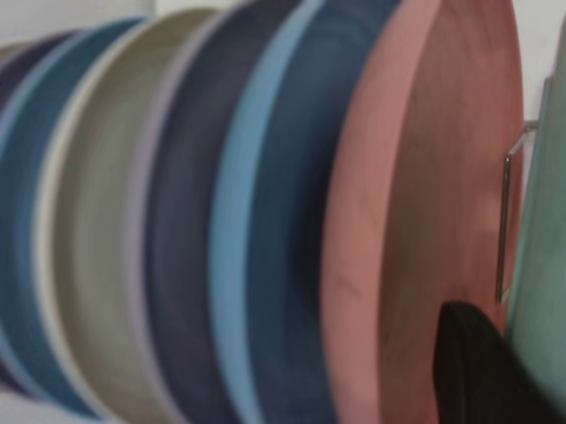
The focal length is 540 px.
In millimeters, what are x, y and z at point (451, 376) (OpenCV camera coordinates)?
(33, 33, 112)

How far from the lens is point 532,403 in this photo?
89 millimetres

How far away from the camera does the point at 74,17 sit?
1.491 ft

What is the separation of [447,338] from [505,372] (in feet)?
0.071

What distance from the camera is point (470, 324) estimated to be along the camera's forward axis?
4.47 inches

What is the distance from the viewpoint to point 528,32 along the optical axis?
0.861 ft

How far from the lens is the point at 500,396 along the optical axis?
9.0 centimetres

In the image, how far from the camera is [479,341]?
107 mm

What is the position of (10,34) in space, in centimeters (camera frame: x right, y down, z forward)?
(-25.3, -16.8, 49.5)

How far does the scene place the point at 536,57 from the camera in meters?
0.262

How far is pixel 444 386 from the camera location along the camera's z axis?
11.8cm

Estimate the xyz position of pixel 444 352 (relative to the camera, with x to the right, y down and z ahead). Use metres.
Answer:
(0.034, 0.030, 0.119)

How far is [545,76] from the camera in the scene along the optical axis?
0.855 ft
